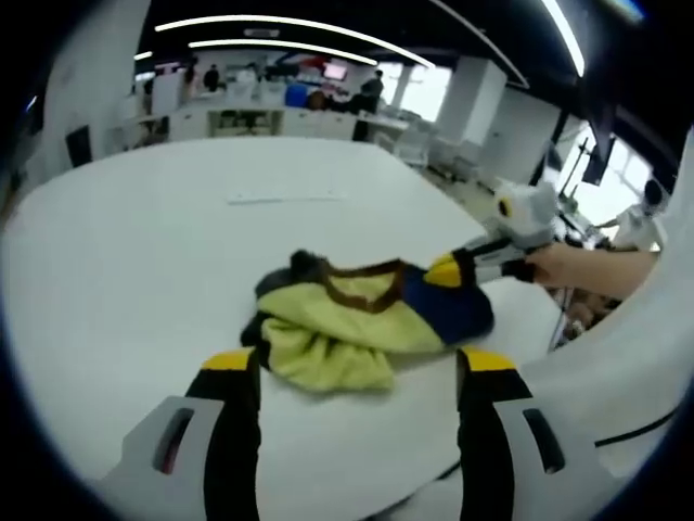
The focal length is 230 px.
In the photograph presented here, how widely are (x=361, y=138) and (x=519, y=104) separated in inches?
140.45

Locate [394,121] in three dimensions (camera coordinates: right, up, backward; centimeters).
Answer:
(56.4, 199.4, -301.7)

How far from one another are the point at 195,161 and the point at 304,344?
706 millimetres

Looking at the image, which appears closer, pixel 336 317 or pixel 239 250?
pixel 336 317

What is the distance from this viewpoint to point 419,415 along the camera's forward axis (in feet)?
0.71

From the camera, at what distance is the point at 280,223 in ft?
1.42

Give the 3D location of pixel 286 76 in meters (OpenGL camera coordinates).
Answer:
(-1.795, 4.570, -4.434)

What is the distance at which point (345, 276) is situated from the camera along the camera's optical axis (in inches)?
12.30

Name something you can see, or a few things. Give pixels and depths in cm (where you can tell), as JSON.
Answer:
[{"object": "white table", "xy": [130, 239]}, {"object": "brown collar", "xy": [363, 284], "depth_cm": 30.1}, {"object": "thin pale strip", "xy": [277, 199], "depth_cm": 49.3}, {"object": "crumpled yellow garment", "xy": [336, 331], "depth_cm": 23.5}]

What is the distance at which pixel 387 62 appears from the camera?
18.925 feet

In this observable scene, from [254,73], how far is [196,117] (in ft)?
13.34

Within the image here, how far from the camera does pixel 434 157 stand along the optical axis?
3294 mm

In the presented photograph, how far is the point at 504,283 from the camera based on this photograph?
0.47 meters

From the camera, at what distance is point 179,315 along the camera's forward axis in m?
0.23

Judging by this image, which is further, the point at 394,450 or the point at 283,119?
the point at 283,119

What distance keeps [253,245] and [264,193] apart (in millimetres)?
190

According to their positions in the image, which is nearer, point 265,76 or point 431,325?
point 431,325

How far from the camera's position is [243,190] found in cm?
49.1
